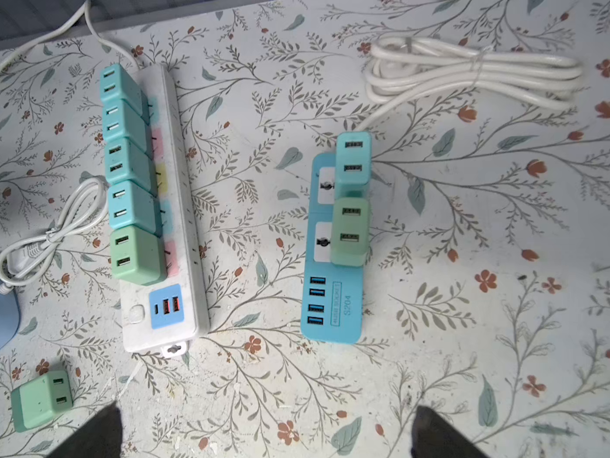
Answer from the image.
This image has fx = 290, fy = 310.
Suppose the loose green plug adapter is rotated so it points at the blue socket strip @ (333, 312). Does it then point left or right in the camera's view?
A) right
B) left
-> A
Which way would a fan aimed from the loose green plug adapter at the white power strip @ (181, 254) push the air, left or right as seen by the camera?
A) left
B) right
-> B
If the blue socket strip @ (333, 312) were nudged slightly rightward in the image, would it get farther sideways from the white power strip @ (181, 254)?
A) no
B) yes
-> B
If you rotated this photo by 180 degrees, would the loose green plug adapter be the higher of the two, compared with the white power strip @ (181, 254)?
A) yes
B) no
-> A
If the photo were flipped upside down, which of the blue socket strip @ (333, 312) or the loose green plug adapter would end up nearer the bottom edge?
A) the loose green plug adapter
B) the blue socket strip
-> B
